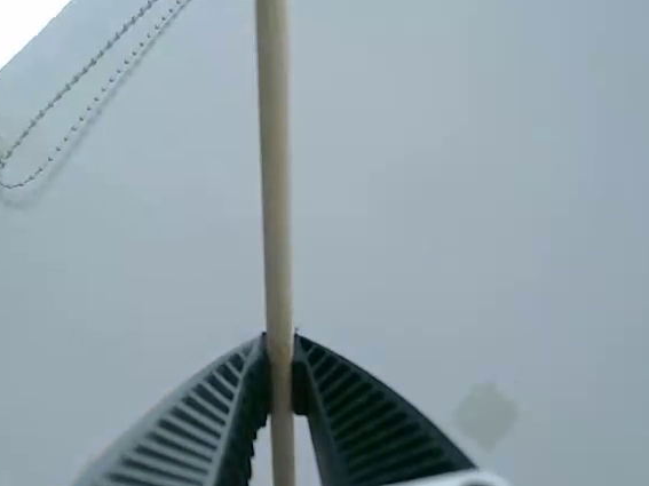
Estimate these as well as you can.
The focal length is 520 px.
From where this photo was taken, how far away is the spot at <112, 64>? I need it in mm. 535 mm
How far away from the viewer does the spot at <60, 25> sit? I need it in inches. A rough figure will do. 22 in
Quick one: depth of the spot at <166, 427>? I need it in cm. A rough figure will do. 9 cm
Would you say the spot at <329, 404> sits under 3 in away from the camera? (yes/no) No
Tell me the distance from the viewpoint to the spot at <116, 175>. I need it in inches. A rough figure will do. 19 in
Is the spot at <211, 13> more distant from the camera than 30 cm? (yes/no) Yes
